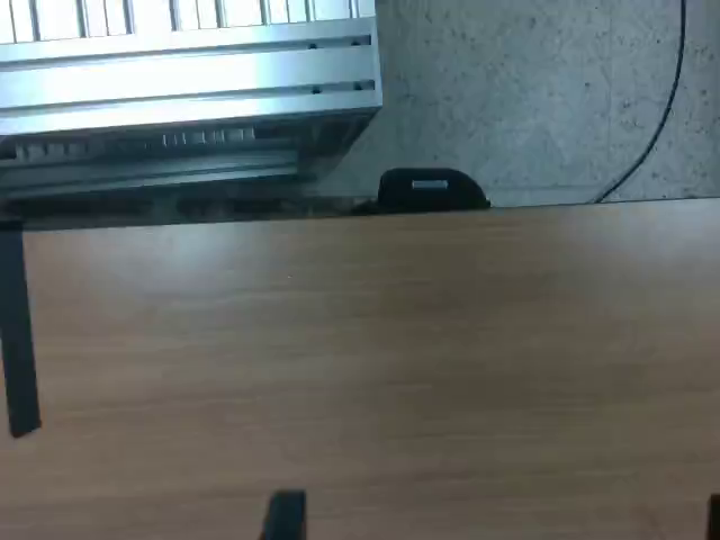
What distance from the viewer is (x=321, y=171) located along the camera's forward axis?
1.40 metres

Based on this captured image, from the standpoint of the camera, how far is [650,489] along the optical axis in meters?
0.62

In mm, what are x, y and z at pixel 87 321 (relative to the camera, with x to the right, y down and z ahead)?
(-225, 41, 573)

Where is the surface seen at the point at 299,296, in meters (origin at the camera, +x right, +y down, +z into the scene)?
(-0.051, 0.021, 0.587)

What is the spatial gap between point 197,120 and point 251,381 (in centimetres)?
23.1

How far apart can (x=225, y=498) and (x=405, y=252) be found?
0.26 meters

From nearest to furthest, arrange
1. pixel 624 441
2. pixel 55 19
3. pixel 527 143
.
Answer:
pixel 55 19
pixel 624 441
pixel 527 143

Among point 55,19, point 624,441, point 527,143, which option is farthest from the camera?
point 527,143

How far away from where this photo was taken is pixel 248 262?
0.58 metres

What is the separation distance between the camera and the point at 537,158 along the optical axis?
1.44m

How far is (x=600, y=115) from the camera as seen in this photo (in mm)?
1443

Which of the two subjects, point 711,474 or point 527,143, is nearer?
point 711,474

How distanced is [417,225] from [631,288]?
198mm

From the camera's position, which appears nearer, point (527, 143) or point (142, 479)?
point (142, 479)

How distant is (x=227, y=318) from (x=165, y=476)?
14.2 cm

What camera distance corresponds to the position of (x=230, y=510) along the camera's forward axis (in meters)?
0.59

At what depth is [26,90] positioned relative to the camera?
0.58 meters

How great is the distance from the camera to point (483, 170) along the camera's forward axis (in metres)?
1.43

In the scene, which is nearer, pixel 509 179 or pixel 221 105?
pixel 221 105

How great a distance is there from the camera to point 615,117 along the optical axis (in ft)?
4.75

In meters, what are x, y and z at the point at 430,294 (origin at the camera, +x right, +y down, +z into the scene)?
(0.062, 0.019, 0.596)

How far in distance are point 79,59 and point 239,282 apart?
0.23 m

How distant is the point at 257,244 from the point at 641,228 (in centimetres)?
33.6
